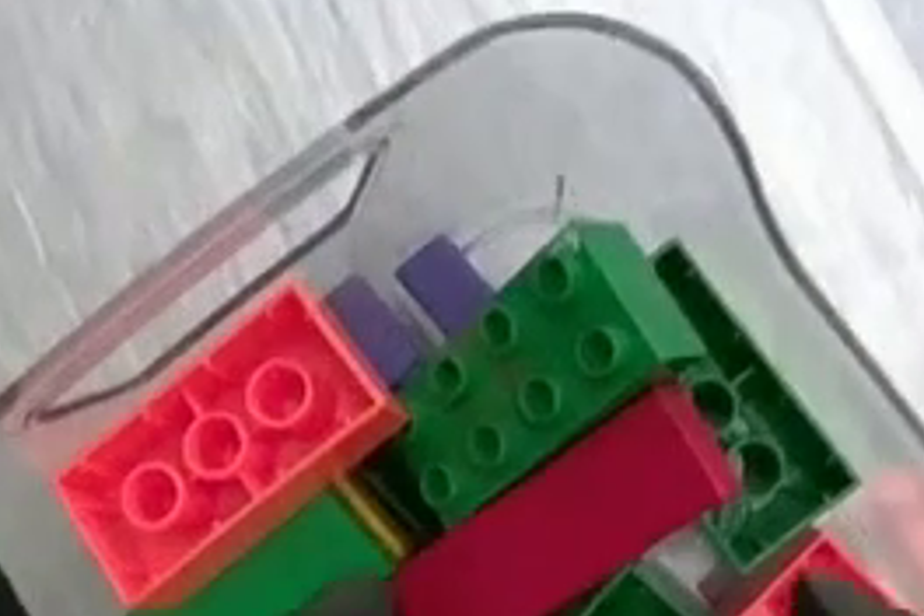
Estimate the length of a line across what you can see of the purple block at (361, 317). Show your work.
Physical size ≈ 2.4 cm
Endpoints: (333, 289), (412, 368)
Size in the image = √((412 - 333)² + (368 - 289)²) = 112 px
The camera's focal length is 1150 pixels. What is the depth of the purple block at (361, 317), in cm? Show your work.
Depth = focal length × physical size / size in the image = 1150 × 2.4 / 112 = 24.6 cm
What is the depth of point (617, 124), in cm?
28.0
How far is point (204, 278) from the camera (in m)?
0.29
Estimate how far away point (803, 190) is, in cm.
27.9
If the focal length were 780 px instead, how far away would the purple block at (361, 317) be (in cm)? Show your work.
Depth = focal length × physical size / size in the image = 780 × 2.4 / 112 = 16.7 cm
